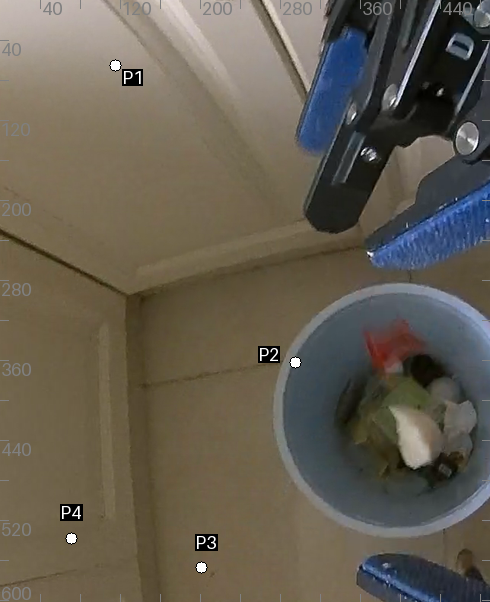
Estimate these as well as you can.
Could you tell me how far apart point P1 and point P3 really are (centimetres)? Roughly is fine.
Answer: 75 cm
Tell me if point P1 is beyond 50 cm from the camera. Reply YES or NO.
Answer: NO
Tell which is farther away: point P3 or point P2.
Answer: Point P3.
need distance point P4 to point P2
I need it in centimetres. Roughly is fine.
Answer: roughly 39 cm
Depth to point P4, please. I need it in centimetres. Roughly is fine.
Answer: Its depth is about 58 cm.
